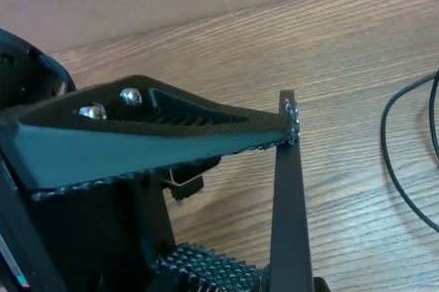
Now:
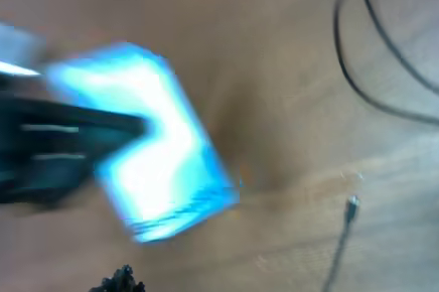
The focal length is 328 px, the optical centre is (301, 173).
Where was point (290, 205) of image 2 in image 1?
out of view
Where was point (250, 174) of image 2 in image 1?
hidden
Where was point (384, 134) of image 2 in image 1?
[428, 262]
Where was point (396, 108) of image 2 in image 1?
out of view
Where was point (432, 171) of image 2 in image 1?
out of view
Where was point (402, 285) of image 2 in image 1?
out of view
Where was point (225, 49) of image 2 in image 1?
hidden
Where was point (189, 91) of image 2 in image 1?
hidden
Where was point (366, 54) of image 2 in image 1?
[413, 170]
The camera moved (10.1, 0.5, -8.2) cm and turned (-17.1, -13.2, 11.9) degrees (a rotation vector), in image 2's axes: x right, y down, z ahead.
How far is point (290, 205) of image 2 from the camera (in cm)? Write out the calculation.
Match in image 1: out of view, so can't triangulate
Depth by eye ≈ 40.5 cm
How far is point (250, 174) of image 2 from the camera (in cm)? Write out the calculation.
Match in image 1: hidden, so can't triangulate
Depth by eye ≈ 42.7 cm
